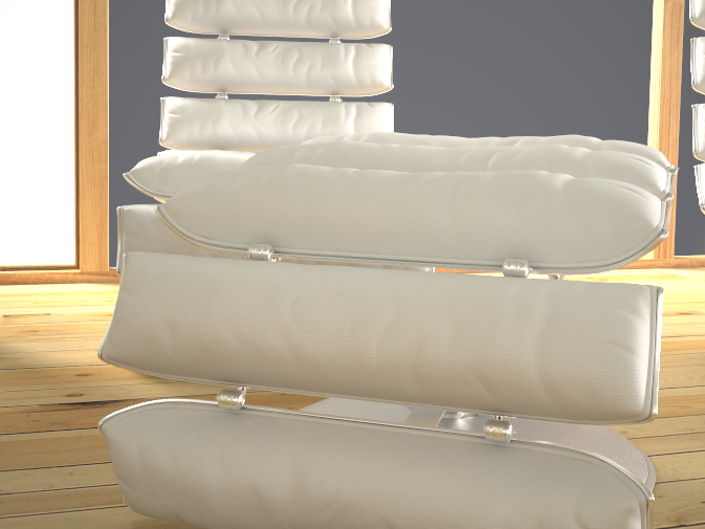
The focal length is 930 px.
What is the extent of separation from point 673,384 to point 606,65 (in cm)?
168

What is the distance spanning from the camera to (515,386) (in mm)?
826

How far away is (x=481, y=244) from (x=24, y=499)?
0.62 metres

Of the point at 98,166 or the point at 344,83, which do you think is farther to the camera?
the point at 98,166

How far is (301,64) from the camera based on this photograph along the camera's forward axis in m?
2.26

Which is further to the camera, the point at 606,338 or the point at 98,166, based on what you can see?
the point at 98,166

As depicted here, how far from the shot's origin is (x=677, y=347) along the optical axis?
195cm

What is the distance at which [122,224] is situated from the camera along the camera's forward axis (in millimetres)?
1654

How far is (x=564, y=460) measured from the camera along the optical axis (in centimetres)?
86

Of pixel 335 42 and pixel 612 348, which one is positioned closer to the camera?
pixel 612 348

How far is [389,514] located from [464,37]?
2.27 meters

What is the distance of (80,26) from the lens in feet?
8.53

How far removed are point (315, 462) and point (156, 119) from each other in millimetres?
1970

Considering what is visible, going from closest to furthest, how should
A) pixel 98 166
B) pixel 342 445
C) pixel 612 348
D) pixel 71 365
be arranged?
1. pixel 612 348
2. pixel 342 445
3. pixel 71 365
4. pixel 98 166

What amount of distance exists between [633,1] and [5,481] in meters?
2.59

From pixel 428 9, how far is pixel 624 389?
7.42 feet

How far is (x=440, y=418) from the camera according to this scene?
1160 mm

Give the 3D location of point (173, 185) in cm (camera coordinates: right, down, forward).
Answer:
(-33, -14, 171)

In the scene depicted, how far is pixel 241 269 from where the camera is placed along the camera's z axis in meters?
0.94

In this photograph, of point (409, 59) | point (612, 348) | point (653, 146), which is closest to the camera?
point (612, 348)

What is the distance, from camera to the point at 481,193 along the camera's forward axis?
95cm

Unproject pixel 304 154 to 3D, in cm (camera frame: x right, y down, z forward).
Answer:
(-6, -14, 119)

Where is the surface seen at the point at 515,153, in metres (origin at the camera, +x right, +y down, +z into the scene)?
(0.20, -0.13, 1.11)
